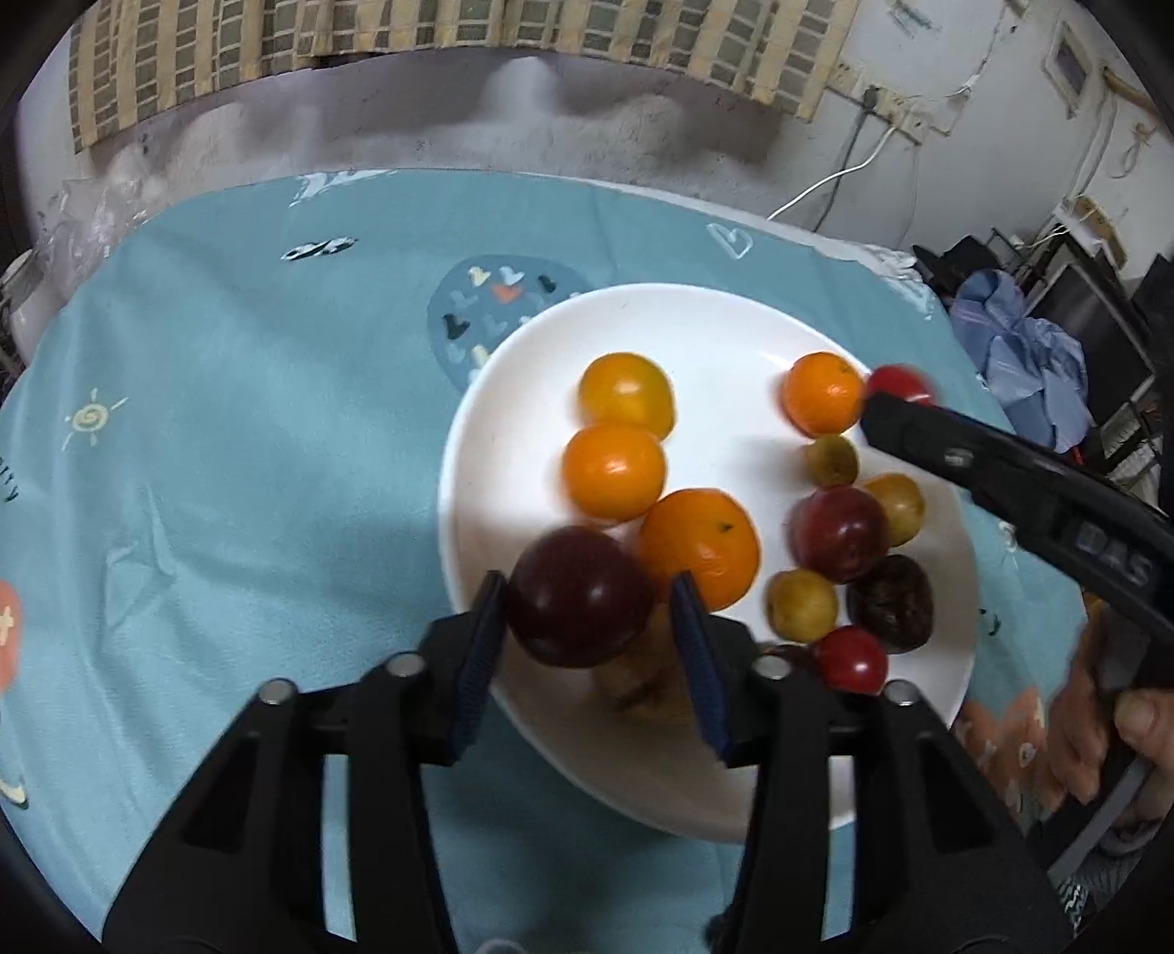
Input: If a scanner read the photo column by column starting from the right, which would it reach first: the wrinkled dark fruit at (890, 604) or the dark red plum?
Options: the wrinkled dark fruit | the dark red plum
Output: the wrinkled dark fruit
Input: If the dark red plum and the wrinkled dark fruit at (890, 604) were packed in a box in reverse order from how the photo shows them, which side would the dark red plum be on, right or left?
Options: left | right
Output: right
